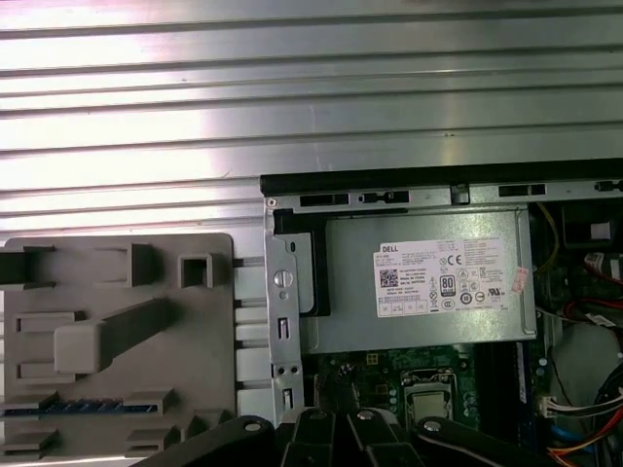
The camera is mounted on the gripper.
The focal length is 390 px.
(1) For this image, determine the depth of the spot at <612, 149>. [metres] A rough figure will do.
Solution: I'd say 0.39 metres.
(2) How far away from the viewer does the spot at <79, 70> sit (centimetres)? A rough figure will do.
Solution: 38 centimetres, roughly.
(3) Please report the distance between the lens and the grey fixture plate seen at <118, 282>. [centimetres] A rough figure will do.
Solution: The grey fixture plate seen at <118, 282> sits about 33 centimetres away.
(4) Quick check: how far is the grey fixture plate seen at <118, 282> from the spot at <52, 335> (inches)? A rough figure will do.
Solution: 4 inches or so.
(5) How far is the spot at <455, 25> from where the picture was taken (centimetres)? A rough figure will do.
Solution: 39 centimetres, roughly.
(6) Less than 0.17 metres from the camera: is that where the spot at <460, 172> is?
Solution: No
